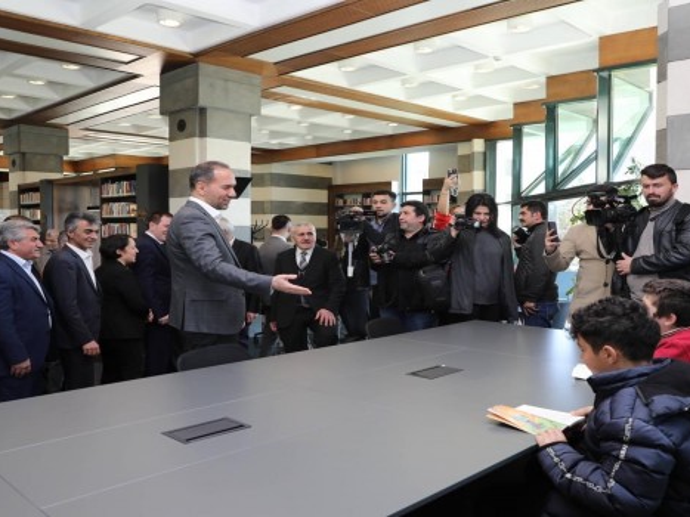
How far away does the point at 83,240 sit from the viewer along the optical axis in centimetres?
399

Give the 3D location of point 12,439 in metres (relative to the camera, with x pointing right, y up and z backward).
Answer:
(-0.96, -0.52, -1.81)

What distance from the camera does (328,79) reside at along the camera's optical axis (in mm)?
8091

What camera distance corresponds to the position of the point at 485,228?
4.46 meters

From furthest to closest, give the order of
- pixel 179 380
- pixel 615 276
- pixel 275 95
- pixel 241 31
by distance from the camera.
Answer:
pixel 275 95, pixel 241 31, pixel 615 276, pixel 179 380

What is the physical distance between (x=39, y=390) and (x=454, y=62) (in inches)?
225

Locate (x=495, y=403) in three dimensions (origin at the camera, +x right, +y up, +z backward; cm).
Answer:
(54, -52, -216)

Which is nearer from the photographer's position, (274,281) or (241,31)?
(274,281)

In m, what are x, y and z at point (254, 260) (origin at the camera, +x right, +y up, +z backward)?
(-0.76, -0.02, -5.19)

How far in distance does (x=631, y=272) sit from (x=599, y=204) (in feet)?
1.76

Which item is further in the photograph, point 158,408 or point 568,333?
point 568,333

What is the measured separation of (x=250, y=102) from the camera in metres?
7.18

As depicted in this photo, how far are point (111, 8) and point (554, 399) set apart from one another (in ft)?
16.6

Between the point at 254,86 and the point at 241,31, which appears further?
the point at 254,86

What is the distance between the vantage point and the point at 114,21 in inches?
231

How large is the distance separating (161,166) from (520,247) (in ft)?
15.9

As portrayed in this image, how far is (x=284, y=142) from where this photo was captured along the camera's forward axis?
46.4 feet

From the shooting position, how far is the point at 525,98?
9470 millimetres

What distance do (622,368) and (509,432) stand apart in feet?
1.29

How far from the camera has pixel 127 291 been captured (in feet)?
13.6

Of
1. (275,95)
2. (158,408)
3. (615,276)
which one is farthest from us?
(275,95)

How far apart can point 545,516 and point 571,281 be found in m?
5.93

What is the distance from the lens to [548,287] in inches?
195
